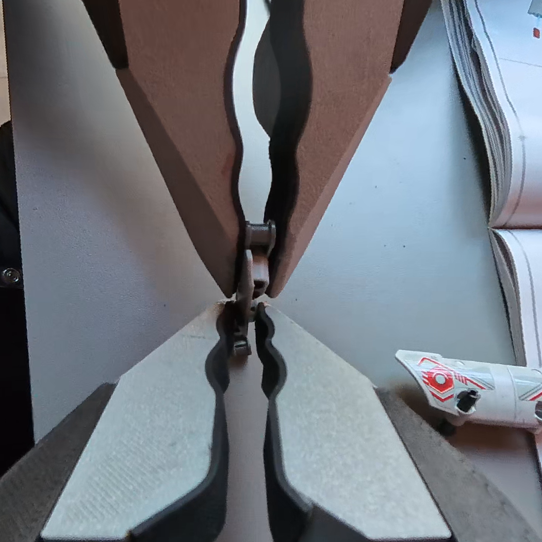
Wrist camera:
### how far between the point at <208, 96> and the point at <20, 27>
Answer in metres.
0.189m.

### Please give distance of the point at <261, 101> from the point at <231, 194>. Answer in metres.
0.054m.

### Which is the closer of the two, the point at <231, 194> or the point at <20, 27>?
The point at <231, 194>.

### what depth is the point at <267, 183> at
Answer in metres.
0.209m.

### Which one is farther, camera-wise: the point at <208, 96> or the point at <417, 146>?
The point at <417, 146>.

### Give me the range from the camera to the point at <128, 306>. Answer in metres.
0.172m.

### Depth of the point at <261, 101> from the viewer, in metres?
0.150m.

